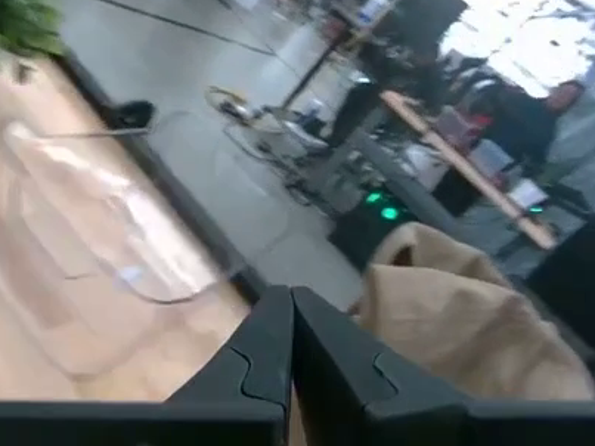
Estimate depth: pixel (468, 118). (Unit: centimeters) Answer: 308.2
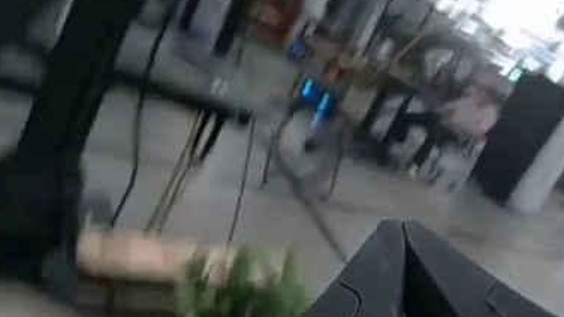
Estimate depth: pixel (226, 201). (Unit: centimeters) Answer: 301.8
